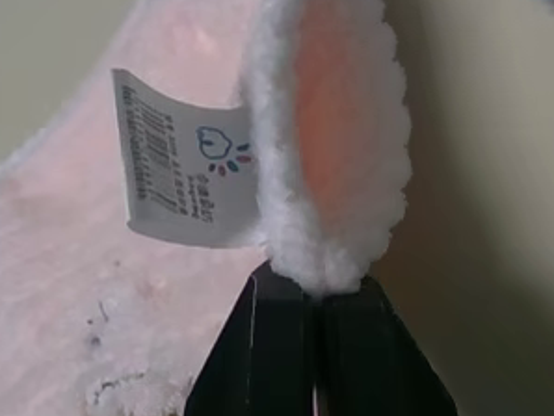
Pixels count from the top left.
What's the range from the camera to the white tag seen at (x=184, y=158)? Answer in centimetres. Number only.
13.8
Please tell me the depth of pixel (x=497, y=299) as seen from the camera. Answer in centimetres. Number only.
12.0
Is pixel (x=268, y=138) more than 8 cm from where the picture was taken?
yes
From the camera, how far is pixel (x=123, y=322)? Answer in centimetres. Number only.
17.9
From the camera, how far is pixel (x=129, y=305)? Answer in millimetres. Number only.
178
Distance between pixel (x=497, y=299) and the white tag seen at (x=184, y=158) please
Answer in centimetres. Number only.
6.1
